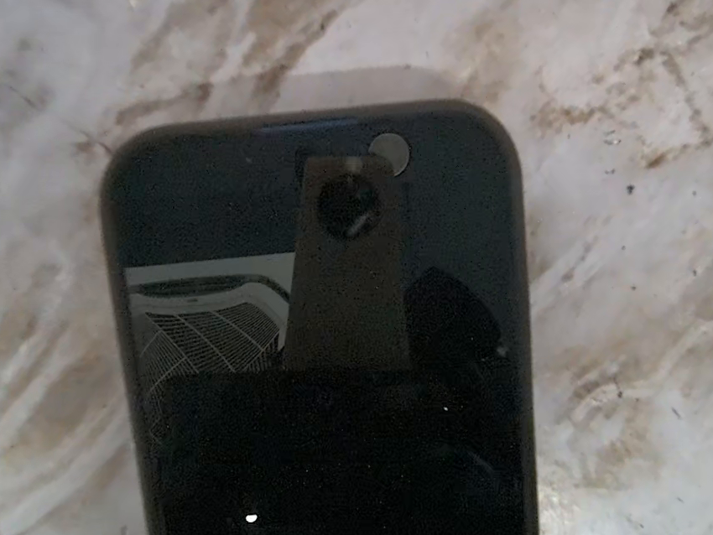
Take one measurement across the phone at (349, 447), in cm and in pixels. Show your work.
True span ~ 7.4 cm
Opposite edges: (140, 465), (532, 432)
Span in the image = sqrt((532 - 140)**2 + (465 - 432)**2) = 393 px
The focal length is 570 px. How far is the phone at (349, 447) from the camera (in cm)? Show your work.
Depth = focal length * true span / span in the image = 570 * 7.4 / 393 = 10.7 cm
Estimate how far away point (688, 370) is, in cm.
11.9
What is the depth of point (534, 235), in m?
0.11
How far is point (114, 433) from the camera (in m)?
0.11
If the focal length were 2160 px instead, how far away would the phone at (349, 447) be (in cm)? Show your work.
Depth = focal length * true span / span in the image = 2160 * 7.4 / 393 = 40.7 cm
